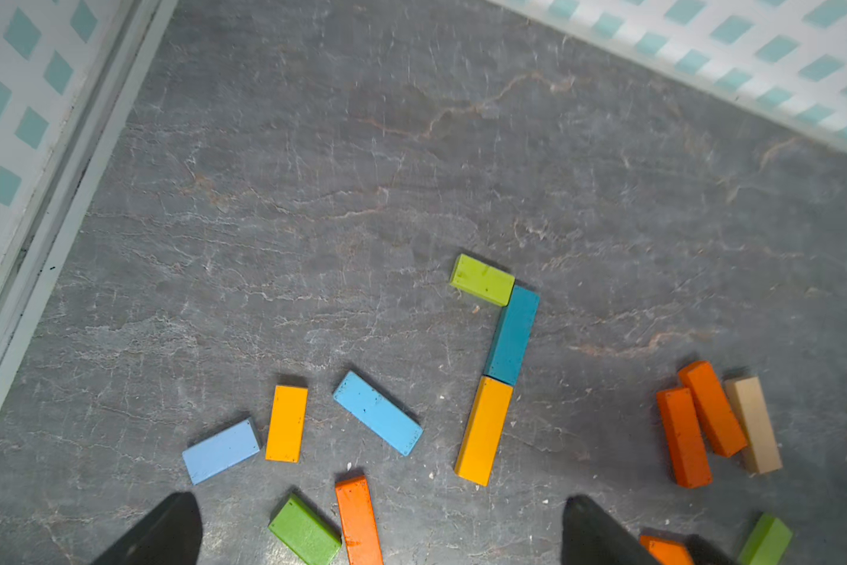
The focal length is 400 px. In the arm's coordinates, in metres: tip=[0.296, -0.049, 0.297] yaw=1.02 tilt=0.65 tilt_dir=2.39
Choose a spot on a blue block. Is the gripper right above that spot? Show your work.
Blue block: pixel (354, 394)
Going straight down, the gripper lands at: (332, 405)
Error right in the image ≈ 0.019 m
Error up in the image ≈ 0.011 m
Image right, in the arm's axes = (cos(yaw), sin(yaw)) = (cos(1.02), sin(1.02)) = (0.523, 0.852)
Image up, in the arm's axes = (-sin(yaw), cos(yaw)) = (-0.852, 0.523)
Move = error right × image right + error up × image up = 0.019 × (0.523, 0.852) + 0.011 × (-0.852, 0.523) = (0.001, 0.022) m
Goal = tip + move = (0.296, -0.049) + (0.001, 0.022) = (0.297, -0.027) m
Distance to move = √(0.001² + 0.022²) = 0.022 m
Lined up (within 0.02 m)? 0.022 ≥ 0.02, so no
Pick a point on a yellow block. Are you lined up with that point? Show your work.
Yellow block: pixel (492, 399)
Going straight down, the gripper lands at: (332, 405)
Error right in the image ≈ 0.152 m
Error up in the image ≈ 0.004 m
Image right, in the arm's axes = (cos(yaw), sin(yaw)) = (cos(1.02), sin(1.02)) = (0.523, 0.852)
Image up, in the arm's axes = (-sin(yaw), cos(yaw)) = (-0.852, 0.523)
Move = error right × image right + error up × image up = 0.152 × (0.523, 0.852) + 0.004 × (-0.852, 0.523) = (0.076, 0.132) m
Goal = tip + move = (0.296, -0.049) + (0.076, 0.132) = (0.372, 0.083) m
Distance to move = √(0.076² + 0.132²) = 0.152 m
Lined up (within 0.02 m)? 0.152 ≥ 0.02, so no
